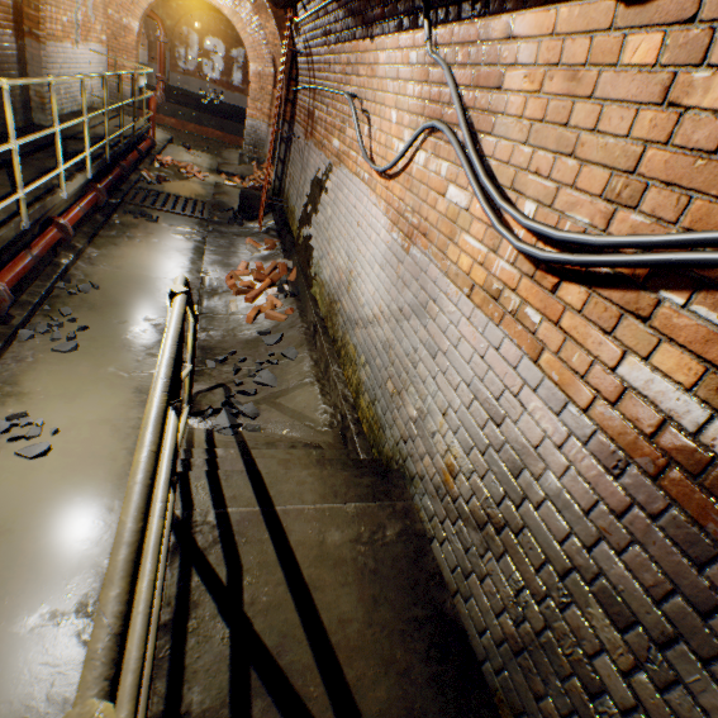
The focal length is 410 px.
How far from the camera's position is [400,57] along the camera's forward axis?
3075 mm

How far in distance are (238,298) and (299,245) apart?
4.72 ft

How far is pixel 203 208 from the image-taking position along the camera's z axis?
32.1 feet

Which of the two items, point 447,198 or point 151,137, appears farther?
point 151,137

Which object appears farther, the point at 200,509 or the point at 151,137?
the point at 151,137

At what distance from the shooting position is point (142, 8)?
38.4 feet

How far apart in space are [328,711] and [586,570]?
1.14 m

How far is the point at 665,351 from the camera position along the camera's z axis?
1.18 meters

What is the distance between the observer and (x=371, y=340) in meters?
3.49

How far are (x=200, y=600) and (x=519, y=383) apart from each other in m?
1.70

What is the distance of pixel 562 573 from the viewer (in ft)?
4.81

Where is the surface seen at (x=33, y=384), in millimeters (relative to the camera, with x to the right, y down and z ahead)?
(-3029, 242, 3876)

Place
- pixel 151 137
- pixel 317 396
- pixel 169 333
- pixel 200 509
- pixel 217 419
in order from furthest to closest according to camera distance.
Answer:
pixel 151 137
pixel 317 396
pixel 217 419
pixel 200 509
pixel 169 333

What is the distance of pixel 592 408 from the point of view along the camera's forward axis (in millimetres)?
1412

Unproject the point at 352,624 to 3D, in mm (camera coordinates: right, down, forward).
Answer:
(-28, 1241, 1849)

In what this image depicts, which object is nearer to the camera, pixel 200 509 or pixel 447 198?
pixel 200 509

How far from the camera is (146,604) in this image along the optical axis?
1.06 meters

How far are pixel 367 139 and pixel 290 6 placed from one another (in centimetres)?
189

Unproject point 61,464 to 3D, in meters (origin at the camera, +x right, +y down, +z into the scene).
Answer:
(-2.35, 0.84, 3.26)

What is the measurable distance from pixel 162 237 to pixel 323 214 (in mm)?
3791

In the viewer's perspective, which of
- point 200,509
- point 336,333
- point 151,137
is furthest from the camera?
point 151,137

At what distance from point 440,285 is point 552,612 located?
1.75 m

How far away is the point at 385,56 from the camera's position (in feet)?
11.1
